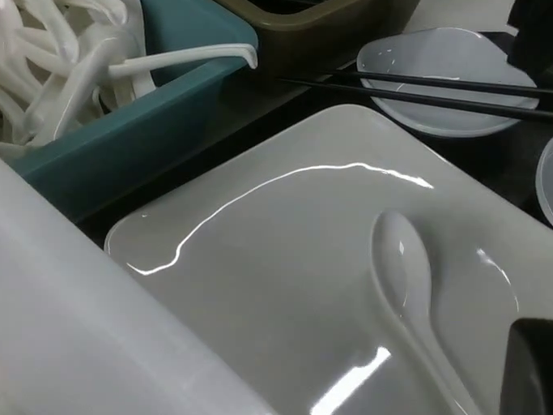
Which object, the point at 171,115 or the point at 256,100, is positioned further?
the point at 256,100

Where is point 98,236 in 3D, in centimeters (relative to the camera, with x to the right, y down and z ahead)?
(-10.9, 1.8, 44.9)

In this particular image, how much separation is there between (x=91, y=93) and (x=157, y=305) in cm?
23.4

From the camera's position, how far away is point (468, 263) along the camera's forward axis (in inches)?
18.16

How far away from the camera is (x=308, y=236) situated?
0.464m

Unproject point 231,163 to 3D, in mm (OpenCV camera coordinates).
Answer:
(-30, -29, 486)

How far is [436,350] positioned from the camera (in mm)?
406

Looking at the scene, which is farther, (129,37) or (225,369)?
(129,37)

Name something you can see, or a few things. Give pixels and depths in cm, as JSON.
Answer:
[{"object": "plate", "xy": [265, 268], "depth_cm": 44.4}]

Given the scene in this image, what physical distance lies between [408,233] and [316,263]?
0.193 ft

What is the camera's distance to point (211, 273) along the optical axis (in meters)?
0.435

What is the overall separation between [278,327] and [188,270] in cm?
6.3

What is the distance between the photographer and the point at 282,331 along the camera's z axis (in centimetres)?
41.7

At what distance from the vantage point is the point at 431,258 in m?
0.464

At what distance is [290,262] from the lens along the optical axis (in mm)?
450

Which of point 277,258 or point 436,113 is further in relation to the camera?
point 436,113

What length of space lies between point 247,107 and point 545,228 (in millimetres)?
235

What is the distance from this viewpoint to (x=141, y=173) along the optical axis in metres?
0.474
